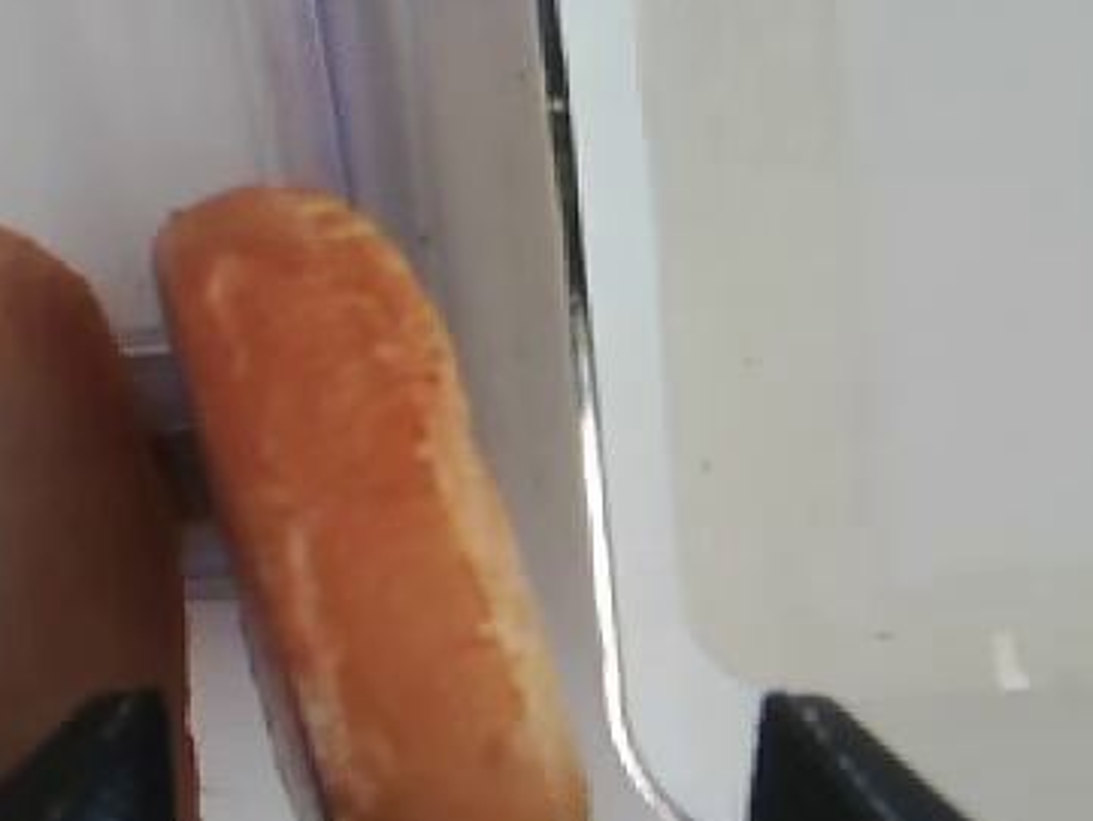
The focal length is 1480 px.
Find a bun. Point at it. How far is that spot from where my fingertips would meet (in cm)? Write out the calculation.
Where the fingertips would meet: at (463, 753), depth ≈ 12.1 cm
Bun: at (364, 516), depth ≈ 9.9 cm
Forward = object depth - fingertip depth = 9.9 - 12.1 = -2.2 cm
Right of the fingertips ≈ -0.7 cm
Down from the fingertips ≈ -2.1 cm
Total distance = sqrt(forward^2 + right^2 + down^2) = sqrt((-2.2)^2 + (-0.7)^2 + (-2.1)^2) = 3.1 cm
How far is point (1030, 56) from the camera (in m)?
0.17
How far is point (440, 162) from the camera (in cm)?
17.3
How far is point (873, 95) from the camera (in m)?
0.17
